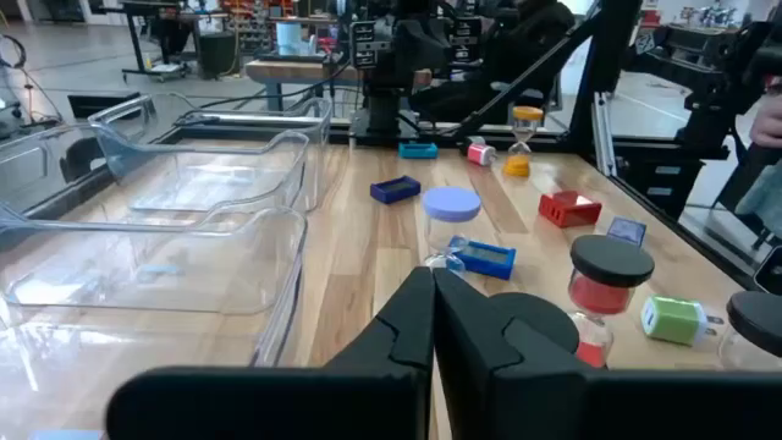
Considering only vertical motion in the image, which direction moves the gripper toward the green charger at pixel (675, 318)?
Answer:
Down
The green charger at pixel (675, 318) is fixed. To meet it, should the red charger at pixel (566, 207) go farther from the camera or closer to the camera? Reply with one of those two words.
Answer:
Closer
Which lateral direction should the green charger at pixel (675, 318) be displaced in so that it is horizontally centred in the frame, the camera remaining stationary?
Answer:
Left
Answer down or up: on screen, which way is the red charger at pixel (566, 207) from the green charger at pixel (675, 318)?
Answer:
Up
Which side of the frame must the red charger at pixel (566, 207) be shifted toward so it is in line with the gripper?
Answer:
Left
